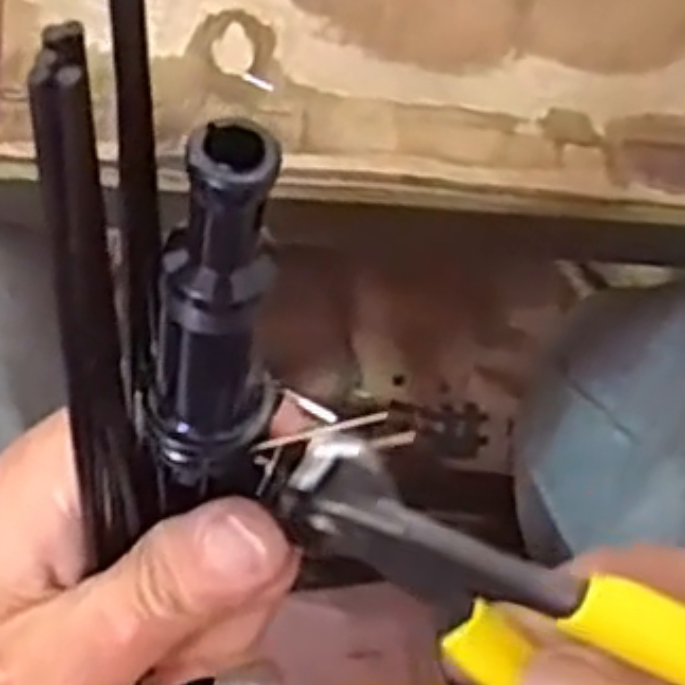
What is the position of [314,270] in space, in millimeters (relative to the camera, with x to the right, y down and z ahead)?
(-25, -61, 1090)

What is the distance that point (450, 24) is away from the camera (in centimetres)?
40.5

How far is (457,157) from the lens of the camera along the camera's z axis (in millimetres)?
392

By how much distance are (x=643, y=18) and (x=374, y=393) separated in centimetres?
72.5

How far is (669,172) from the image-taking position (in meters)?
0.391

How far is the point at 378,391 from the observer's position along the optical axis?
1114mm

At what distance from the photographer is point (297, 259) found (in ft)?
3.560

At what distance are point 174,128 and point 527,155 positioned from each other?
0.108 meters

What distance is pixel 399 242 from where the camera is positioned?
107.2 cm

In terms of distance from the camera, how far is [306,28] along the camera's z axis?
0.402 meters

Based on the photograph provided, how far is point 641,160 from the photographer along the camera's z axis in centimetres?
39.2

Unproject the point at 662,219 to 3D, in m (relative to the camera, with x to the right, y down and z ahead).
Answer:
(0.095, -0.036, 0.391)

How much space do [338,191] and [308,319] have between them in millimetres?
717

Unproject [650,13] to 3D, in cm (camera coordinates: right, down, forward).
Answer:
(9.4, -10.2, 40.7)

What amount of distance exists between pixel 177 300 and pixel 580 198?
0.726 feet

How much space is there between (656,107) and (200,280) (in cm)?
24.1

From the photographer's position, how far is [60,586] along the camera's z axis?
24.3cm
